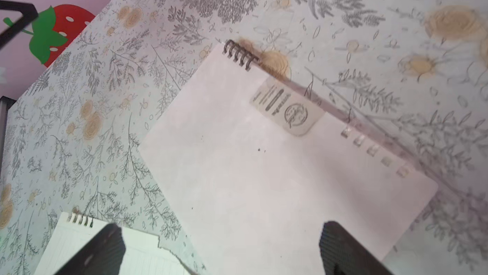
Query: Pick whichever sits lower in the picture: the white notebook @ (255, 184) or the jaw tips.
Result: The jaw tips.
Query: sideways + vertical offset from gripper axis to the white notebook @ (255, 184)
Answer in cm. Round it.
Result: 3 cm to the right, then 6 cm down.
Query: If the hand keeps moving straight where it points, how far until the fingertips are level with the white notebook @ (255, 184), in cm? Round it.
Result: 9 cm.
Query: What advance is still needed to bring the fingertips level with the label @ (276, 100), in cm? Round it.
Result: 13 cm.
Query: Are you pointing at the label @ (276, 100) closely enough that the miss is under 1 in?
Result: Nope.
